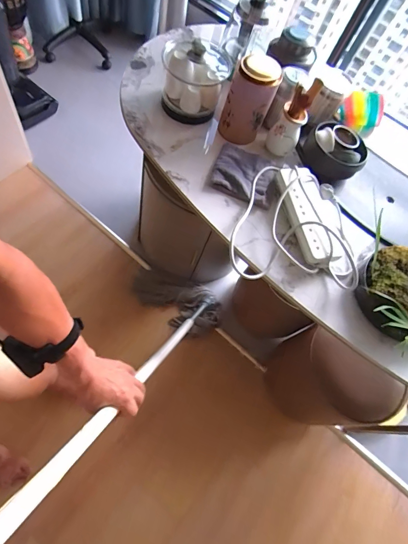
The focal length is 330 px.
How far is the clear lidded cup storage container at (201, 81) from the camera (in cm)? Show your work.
Endpoints: (196, 37), (196, 124)
True span ≈ 21.2 cm
Apparent span = 124 - 37 = 87 px
Distance = focal length · true span / apparent span = 330 · 21.2 / 87 = 80.4 cm
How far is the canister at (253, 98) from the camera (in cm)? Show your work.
Endpoints: (267, 55), (228, 142)
True span ≈ 22.5 cm
Apparent span = √((267 - 228)² + (142 - 55)²) = 95 px
Distance = focal length · true span / apparent span = 330 · 22.5 / 95 = 78.2 cm
